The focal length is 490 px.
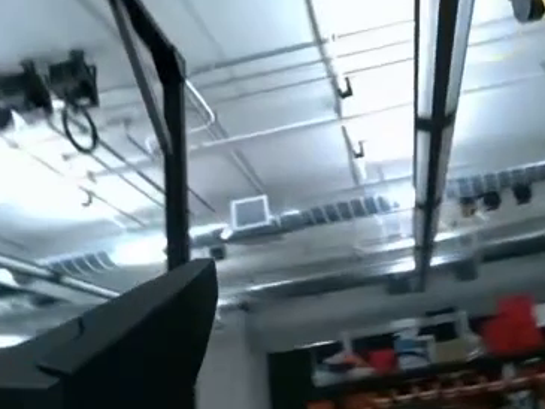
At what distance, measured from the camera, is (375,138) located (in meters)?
3.372

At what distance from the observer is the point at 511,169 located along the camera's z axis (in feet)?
12.445

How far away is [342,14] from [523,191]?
9.263ft

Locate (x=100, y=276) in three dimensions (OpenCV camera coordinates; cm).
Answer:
(-152.2, 65.3, 456.3)

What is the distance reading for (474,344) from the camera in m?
2.489

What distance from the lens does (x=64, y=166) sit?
3364mm

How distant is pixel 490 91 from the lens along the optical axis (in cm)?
295.7

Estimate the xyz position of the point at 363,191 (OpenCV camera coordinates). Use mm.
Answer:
(771, -105, 3934)

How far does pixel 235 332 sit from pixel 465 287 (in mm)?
2649

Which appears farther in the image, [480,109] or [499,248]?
[499,248]

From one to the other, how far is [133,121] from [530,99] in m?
2.614

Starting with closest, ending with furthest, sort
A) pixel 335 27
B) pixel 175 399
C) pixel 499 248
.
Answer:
pixel 175 399, pixel 335 27, pixel 499 248

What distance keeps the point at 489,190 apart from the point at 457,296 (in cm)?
150.0

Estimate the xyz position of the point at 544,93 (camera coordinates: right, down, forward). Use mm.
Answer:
(1841, -754, 3003)

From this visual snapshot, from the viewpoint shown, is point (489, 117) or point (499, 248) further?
point (499, 248)

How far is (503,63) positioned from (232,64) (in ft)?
5.346

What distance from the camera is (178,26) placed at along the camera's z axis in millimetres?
2378

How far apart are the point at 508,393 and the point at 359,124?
1.861 metres

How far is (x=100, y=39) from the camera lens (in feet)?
7.950

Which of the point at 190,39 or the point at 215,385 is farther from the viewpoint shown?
the point at 215,385

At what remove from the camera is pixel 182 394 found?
9.2 centimetres

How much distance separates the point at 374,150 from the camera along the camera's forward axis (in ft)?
11.518

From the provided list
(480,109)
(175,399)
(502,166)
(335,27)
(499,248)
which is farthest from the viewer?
(499,248)
